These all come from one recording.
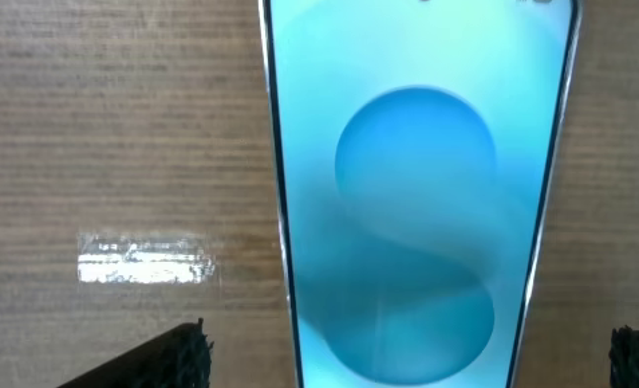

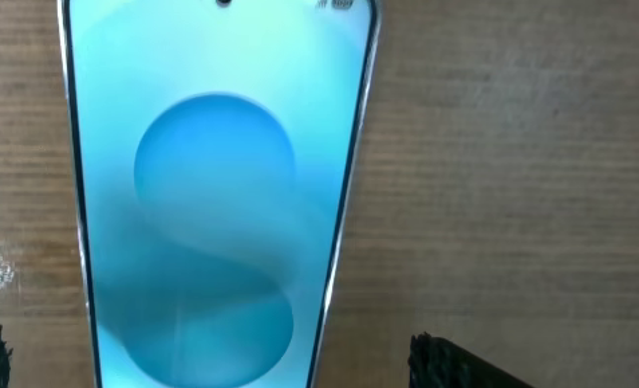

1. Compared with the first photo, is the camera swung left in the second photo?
no
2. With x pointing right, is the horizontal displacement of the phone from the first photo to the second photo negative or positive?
negative
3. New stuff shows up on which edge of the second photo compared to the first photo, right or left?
right
